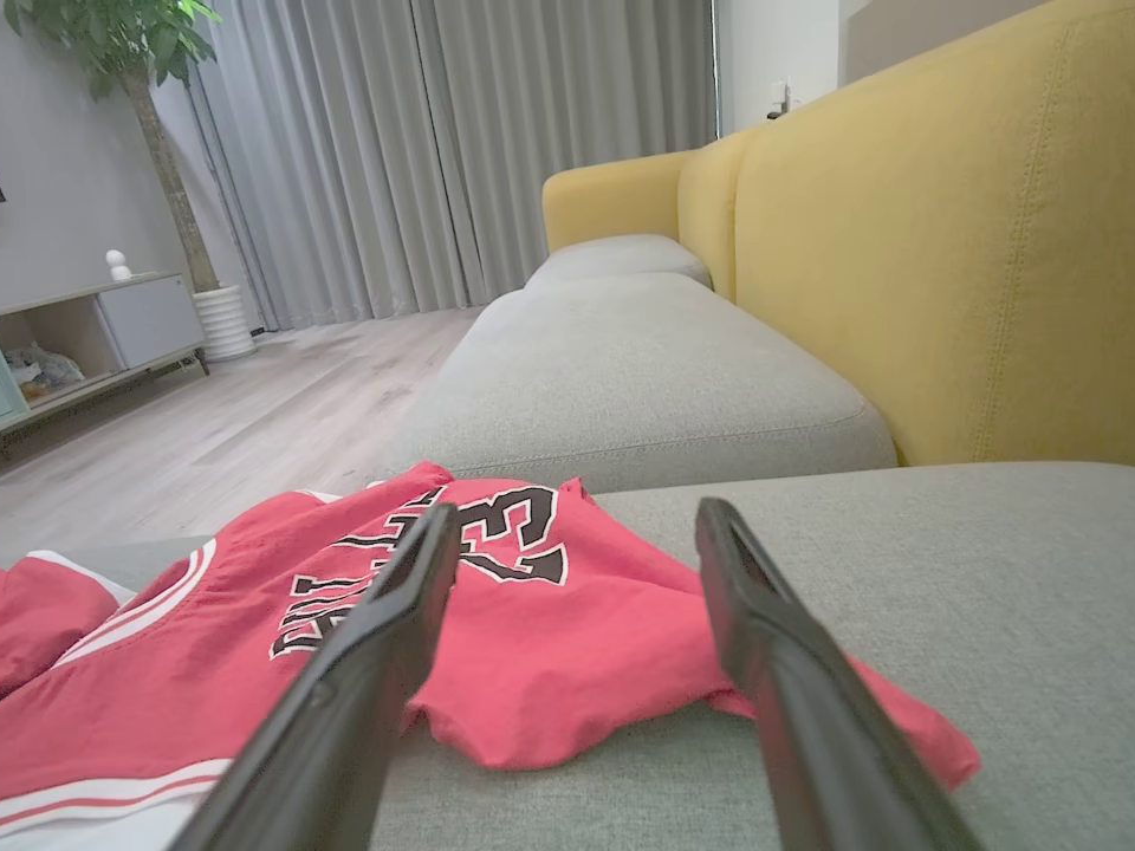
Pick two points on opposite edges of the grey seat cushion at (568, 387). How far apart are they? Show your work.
Physical size ≈ 49.6 cm
Opposite edges: (419, 400), (824, 366)
Size in pixels = √((824 - 419)² + (400 - 366)²) = 406 px
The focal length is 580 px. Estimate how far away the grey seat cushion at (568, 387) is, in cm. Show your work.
Depth = focal length × physical size / size in pixels = 580 × 49.6 / 406 = 70.9 cm
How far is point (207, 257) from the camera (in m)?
3.027
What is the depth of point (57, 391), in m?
2.126
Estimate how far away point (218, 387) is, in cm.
253.8
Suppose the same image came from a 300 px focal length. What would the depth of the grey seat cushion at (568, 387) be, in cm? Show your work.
Depth = focal length × physical size / size in pixels = 300 × 49.6 / 406 = 36.7 cm
